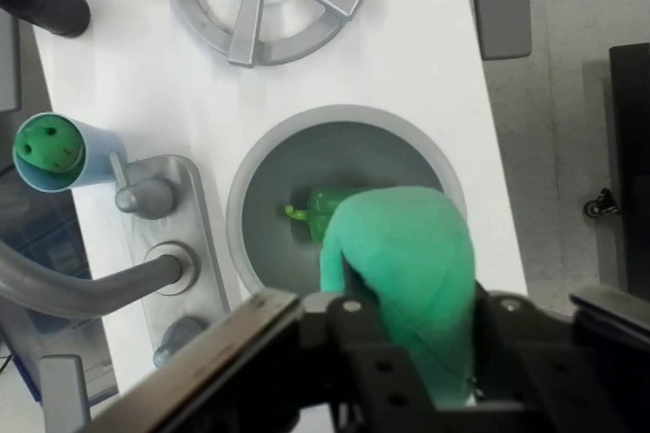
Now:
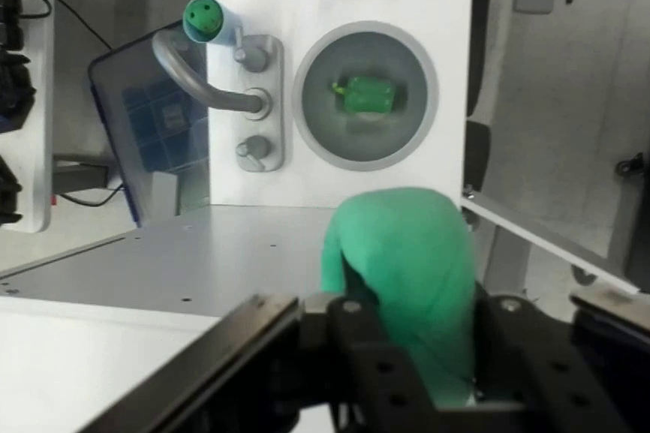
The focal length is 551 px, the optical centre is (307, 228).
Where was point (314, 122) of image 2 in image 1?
[269, 273]
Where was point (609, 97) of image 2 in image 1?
[556, 137]
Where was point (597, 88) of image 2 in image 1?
[540, 129]
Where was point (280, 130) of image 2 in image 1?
[219, 297]
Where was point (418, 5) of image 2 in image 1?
[396, 69]
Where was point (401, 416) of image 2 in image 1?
on the gripper
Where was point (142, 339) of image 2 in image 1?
out of view
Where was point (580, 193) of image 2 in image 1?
[552, 246]
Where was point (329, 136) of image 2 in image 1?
[299, 290]
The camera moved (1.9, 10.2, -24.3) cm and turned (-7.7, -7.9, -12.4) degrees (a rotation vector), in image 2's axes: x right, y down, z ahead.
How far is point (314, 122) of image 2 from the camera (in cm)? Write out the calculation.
Match in image 1: (269, 273)
Lens distortion: small
Without the rotation = (269, 273) rotated by (7.7, 7.9, 12.4) degrees = (344, 198)
Parallax in y = 198 - 122 = 76 px
Pixels from centre = 198 - 228 = -30 px
Depth = (focal length · move down - pixels from centre · move ahead) / parallax = (551 · 10.2 - (-30) · (-24.3)) / 76 = (5620.2 - 729) / 76 = 4891.2 / 76 = 64.4 cm
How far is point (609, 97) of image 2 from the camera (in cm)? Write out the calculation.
Match in image 1: (556, 137)
Lens distortion: small
Without the rotation = (556, 137) rotated by (7.7, 7.9, 12.4) degrees = (686, 120)
Parallax in x = 686 - 609 = 77 px
Pixels from centre = 686 - 307 = 379 px
Depth = (focal length · move right - pixels from centre · move ahead) / parallax = (551 · 1.9 - 379 · (-24.3)) / 77 = (1046.9 - (-9209.7)) / 77 = 10256.6 / 77 = 133.2 cm
